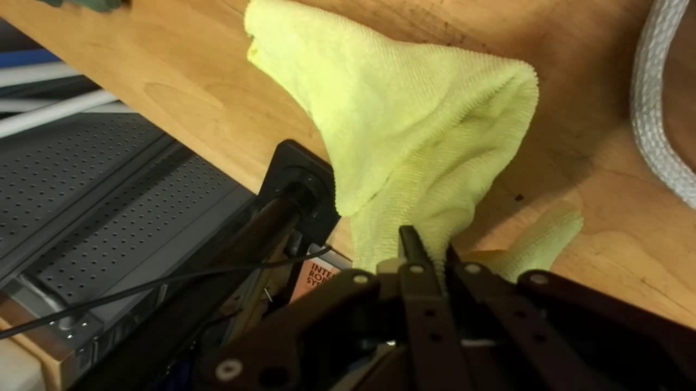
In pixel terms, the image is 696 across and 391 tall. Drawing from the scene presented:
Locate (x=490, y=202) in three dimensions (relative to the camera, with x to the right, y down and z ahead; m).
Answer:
(0.101, 0.003, 0.286)

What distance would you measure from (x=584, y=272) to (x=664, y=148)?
107 millimetres

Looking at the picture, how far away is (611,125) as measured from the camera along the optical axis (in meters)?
0.230

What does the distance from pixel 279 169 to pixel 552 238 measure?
0.758 feet

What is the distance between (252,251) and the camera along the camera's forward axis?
27.7cm

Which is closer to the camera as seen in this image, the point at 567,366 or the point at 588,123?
the point at 567,366

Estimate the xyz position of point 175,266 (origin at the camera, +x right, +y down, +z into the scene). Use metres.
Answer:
(-0.407, 0.162, 0.934)

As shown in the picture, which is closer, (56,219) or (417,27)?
(417,27)

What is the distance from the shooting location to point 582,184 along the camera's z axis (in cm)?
25.3

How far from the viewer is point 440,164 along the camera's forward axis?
168 mm

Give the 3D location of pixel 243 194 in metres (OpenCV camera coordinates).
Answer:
(-0.307, -0.009, 1.154)

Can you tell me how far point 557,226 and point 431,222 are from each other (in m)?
0.054

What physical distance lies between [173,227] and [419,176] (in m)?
0.936

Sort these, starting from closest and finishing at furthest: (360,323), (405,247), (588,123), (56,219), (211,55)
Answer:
(360,323) < (405,247) < (588,123) < (211,55) < (56,219)

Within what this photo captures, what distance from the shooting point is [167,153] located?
3.209 feet

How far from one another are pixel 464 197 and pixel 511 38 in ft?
0.392

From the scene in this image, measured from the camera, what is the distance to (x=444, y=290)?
135 mm

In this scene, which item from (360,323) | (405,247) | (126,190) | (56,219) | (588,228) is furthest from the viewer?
(126,190)

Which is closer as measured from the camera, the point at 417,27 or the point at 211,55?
the point at 417,27

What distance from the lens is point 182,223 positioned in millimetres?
999

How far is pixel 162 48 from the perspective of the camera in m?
0.337

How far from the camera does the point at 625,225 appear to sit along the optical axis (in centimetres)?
25.5

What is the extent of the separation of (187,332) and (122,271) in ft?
2.438
